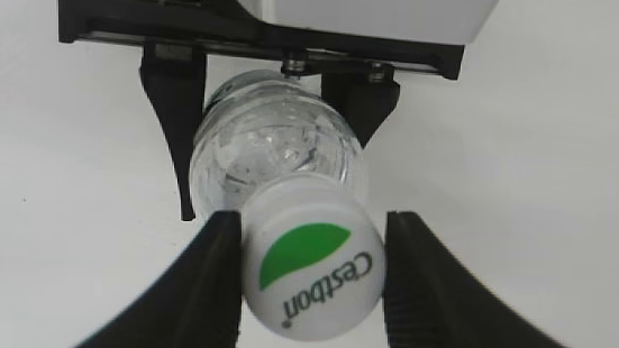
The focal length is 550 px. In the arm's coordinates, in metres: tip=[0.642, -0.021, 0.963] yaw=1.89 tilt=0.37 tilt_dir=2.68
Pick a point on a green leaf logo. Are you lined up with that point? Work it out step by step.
Green leaf logo: at (299, 249)
Going straight down, the gripper lands at: (315, 254)
Error right in the image ~ -0.006 m
Error up in the image ~ 0.006 m
Image right, in the arm's axes = (cos(yaw), sin(yaw)) = (cos(1.89), sin(1.89)) = (-0.314, 0.949)
Image up, in the arm's axes = (-sin(yaw), cos(yaw)) = (-0.949, -0.314)
Move = error right * image right + error up * image up = -0.006 * (-0.314, 0.949) + 0.006 * (-0.949, -0.314) = (-0.004, -0.008) m
Target = tip + move = (0.642, -0.021) + (-0.004, -0.008) = (0.638, -0.029) m
Distance to move = sqrt((-0.004)**2 + (-0.008)**2) = 0.009 m
Lined up (within 0.02 m)? 0.009 < 0.02, so yes
